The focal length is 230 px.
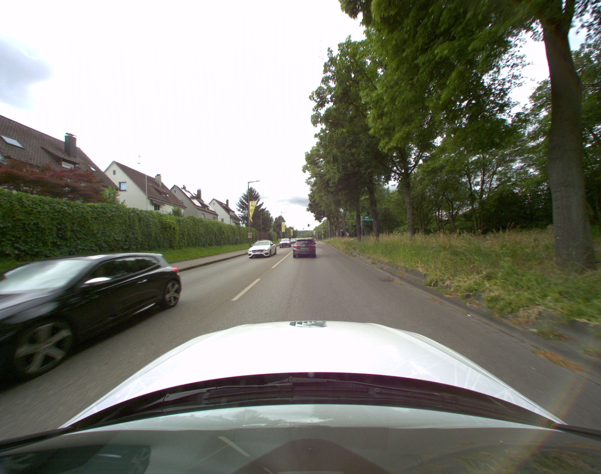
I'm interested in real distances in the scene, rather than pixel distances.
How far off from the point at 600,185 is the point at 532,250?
53.6ft

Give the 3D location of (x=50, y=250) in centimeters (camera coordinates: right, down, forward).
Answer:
(-1127, 60, 1039)

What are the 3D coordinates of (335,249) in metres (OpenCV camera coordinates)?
(4.33, 1.49, 27.88)

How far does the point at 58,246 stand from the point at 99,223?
2.29m

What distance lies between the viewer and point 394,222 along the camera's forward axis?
50423mm

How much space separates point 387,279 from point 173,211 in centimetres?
3689

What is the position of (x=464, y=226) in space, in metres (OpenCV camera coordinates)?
(22.50, -1.48, 30.55)

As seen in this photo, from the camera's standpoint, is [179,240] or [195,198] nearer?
[179,240]

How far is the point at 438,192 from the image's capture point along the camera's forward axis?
31.0m

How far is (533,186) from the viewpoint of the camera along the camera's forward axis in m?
19.3

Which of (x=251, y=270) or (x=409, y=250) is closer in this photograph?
(x=409, y=250)

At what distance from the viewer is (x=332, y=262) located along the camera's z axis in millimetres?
13288

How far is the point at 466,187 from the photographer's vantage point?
26.9 m

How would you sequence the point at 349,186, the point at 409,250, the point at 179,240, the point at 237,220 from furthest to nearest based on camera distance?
1. the point at 237,220
2. the point at 179,240
3. the point at 349,186
4. the point at 409,250

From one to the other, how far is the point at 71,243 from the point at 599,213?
36.4 m

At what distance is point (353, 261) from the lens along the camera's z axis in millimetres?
13603

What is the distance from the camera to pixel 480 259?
234 inches

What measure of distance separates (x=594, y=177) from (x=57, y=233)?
30.6 m

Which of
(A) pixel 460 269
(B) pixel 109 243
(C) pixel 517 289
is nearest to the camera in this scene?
(C) pixel 517 289

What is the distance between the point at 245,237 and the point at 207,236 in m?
14.9

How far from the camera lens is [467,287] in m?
4.95

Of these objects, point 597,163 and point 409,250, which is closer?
point 409,250

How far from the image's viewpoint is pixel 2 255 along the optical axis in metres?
8.81
